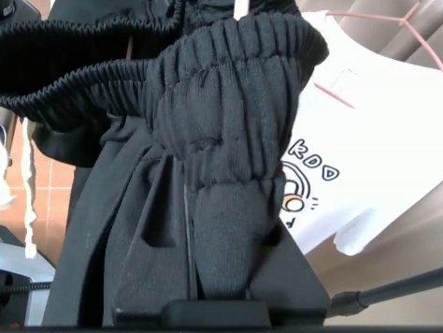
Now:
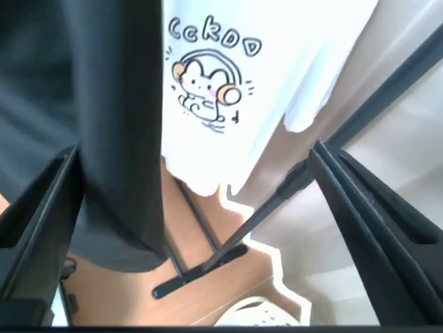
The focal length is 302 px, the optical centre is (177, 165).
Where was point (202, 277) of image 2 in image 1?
out of view
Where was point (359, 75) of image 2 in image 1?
[406, 223]
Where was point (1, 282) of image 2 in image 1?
on the gripper
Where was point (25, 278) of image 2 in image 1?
on the gripper
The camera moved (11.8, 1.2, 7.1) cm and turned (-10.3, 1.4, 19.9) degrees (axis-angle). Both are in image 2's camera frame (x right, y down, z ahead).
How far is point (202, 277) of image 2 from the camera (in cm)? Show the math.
Match in image 1: out of view, so can't triangulate
Estimated depth ≈ 114.8 cm
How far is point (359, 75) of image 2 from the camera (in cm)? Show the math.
Match in image 1: (406, 223)
Lens distortion: too large to triangulate
Estimated depth ≈ 55.3 cm
